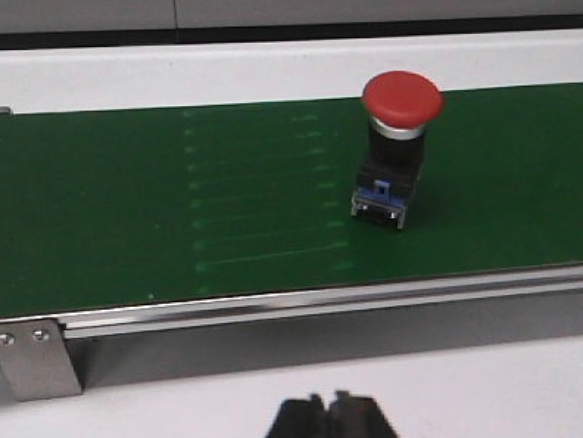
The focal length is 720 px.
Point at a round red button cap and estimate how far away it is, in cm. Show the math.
Location: (402, 99)
Edges: (362, 99), (442, 99)
Apparent size = 442 - 362 = 80 px
Real size ≈ 3.7 cm
Depth = focal length * real size / apparent size = 720 * 3.7 / 80 = 33.3 cm
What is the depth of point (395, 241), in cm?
38.1
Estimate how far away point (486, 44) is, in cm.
61.4
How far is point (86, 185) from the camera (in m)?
0.394
